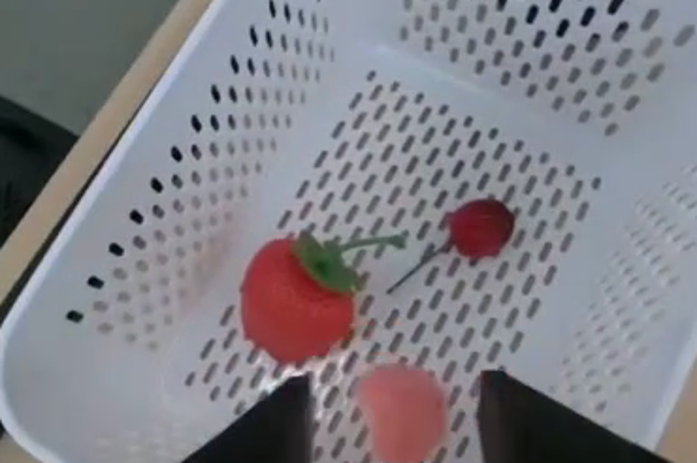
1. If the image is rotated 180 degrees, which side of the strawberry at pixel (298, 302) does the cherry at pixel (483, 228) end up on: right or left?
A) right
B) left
B)
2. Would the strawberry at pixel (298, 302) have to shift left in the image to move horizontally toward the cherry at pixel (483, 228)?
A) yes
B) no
B)
